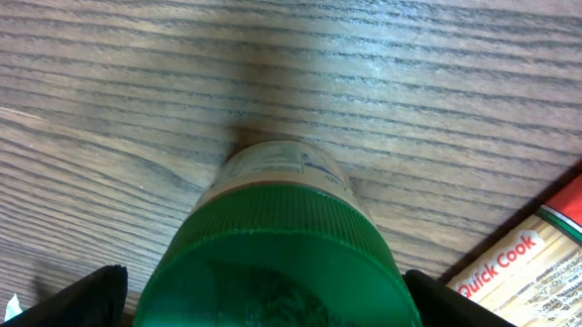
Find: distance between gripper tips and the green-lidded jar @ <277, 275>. Around 3.0 cm, I'd say.
